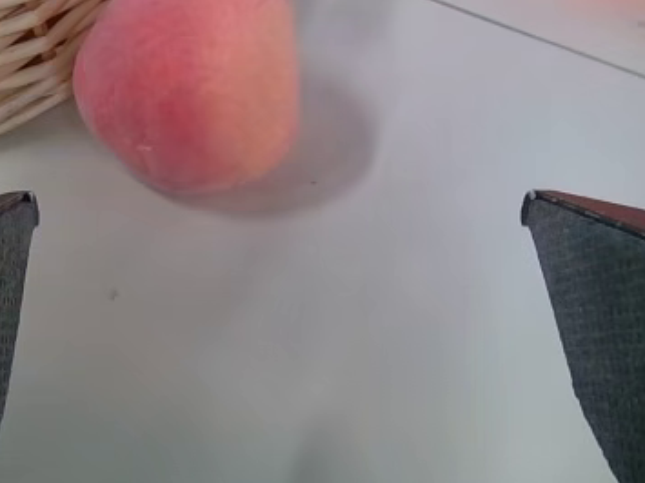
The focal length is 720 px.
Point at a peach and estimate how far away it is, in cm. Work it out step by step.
Location: (189, 68)
Endpoints: (73, 72), (298, 72)
Span in pixels = 298 − 73 = 225 px
Physical span ≈ 6.4 cm
Distance from the camera = focal length × physical span ÷ span in pixels = 720 × 6.4 ÷ 225 = 20.5 cm
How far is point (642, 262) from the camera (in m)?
0.075
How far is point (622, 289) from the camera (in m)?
0.079
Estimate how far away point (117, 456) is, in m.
0.162
